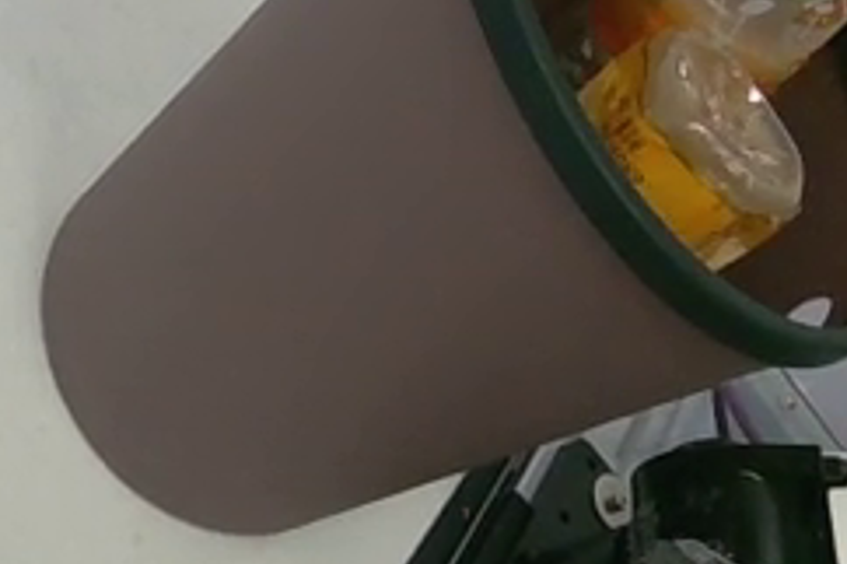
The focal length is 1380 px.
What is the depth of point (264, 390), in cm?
42.7
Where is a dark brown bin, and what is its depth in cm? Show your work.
Position in the image: (365, 274)
Edges: (263, 4), (697, 390)
Span in the image = sqrt((697 - 263)^2 + (390 - 4)^2) = 581 px
Actual span: about 16.5 cm
Distance = focal length * actual span / span in the image = 1380 * 16.5 / 581 = 39.2 cm
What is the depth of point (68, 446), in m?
0.492
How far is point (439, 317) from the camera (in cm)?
36.9
